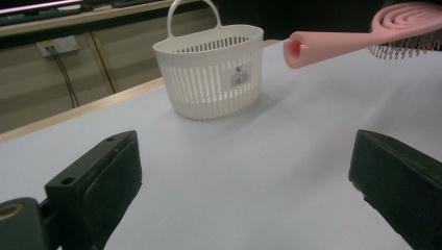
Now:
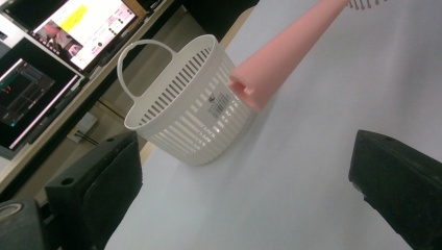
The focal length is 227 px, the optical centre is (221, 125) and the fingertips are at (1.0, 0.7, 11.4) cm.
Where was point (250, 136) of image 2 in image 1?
[247, 116]
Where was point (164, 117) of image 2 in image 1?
[197, 57]
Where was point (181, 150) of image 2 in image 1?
[188, 95]
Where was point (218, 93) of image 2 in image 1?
[245, 68]
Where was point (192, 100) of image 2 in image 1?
[225, 59]
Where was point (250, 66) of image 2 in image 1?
[313, 34]
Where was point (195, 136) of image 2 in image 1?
[207, 90]
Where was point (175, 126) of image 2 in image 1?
[200, 71]
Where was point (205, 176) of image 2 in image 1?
[191, 129]
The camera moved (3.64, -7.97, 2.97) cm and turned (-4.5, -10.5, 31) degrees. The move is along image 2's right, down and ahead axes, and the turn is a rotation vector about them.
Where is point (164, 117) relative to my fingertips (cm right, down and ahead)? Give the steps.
Match in image 1: (197, 57)
Lens distortion: small
Without the rotation = (197, 57) rotated by (4.5, 10.5, -31) degrees = (200, 51)
Parallax in y = 51 − 117 = -66 px
Pixels from centre = 51 − 125 = -74 px
Depth = (focal length × move down − pixels from centre × move ahead) / parallax = (227 × (-7.97) − (-74) × 2.97) / (-66) = (-1809.19 − (-219.78)) / (-66) = -1589.41 / (-66) = 24.1 cm
Right of the camera = (x − centre x) × depth / focal length = (164 − 221) × 24.1 / 227 = -6.1 cm
Down from the camera = (y − centre y) × depth / focal length = (117 − 125) × 24.1 / 227 = -0.8 cm
From the fingertips = (right, down, depth) − fingertips = (-6.1, -0.8, 24.1) − (1.0, 0.7, 11.4) = (-7.1, -1.5, 12.7) cm
Is that point where the fingertips would close? no
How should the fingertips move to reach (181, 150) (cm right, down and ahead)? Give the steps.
Match in image 1: (188, 95)
Lens distortion: small
Without the rotation = (188, 95) rotated by (4.5, 10.5, -31) degrees = (212, 88)
Parallax in y = 88 − 150 = -62 px
Pixels from centre = 88 − 125 = -37 px
Depth = (focal length × move down − pixels from centre × move ahead) / parallax = (227 × (-7.97) − (-37) × 2.97) / (-62) = (-1809.19 − (-109.89)) / (-62) = -1699.3 / (-62) = 27.4 cm
Right of the camera = (x − centre x) × depth / focal length = (181 − 221) × 27.4 / 227 = -4.8 cm
Down from the camera = (y − centre y) × depth / focal length = (150 − 125) × 27.4 / 227 = 3.0 cm
From the fingertips = (right, down, depth) − fingertips = (-4.8, 3.0, 27.4) − (1.0, 0.7, 11.4) = (-5.8, 2.3, 16.0) cm
Is that point where the fingertips would close? no
